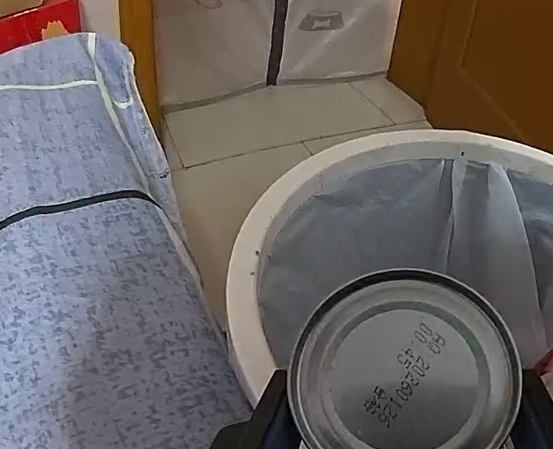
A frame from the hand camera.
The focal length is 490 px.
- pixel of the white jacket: no white jacket in view
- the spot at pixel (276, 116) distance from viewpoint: 52.8 in
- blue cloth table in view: yep
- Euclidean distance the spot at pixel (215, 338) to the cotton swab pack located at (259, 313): cotton swab pack not found
